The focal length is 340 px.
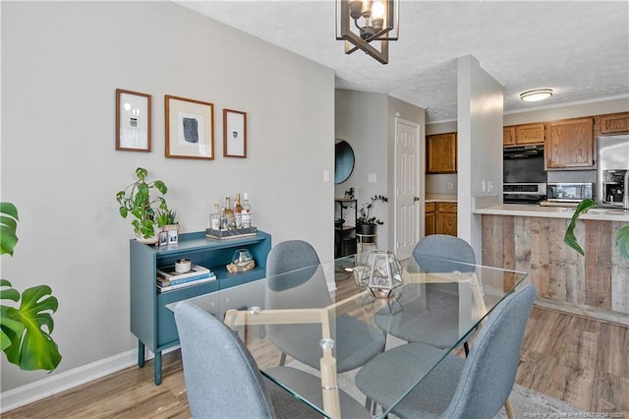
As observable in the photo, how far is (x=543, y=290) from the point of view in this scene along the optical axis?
3.13 metres

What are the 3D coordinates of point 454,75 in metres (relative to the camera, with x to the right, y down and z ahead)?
(1.59, -1.53, 3.86)

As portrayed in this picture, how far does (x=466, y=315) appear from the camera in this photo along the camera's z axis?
1.50 metres

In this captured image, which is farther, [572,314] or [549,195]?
[549,195]

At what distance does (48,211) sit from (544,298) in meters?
3.89

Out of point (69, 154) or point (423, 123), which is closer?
point (69, 154)

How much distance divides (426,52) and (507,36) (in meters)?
0.67

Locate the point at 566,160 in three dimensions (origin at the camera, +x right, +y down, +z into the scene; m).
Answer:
(3.83, -0.74, 5.15)

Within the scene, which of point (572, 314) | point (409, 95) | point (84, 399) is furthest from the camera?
point (409, 95)

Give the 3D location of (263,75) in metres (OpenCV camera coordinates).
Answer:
(-0.44, -1.17, 2.96)

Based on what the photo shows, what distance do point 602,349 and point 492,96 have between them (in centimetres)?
274

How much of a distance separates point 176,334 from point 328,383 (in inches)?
53.2

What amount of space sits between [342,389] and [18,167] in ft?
6.41

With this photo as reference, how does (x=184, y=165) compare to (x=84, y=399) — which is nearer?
(x=84, y=399)

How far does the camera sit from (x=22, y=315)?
1.29m

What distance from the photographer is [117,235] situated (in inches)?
84.0

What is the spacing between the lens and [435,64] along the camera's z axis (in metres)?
3.53

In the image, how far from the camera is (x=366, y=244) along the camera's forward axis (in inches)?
185

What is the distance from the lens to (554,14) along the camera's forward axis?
252 centimetres

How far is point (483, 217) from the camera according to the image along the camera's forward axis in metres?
3.49

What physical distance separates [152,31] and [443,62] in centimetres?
271

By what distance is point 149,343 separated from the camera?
6.46 ft

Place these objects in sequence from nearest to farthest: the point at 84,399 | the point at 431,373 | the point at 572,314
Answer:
the point at 431,373 → the point at 84,399 → the point at 572,314
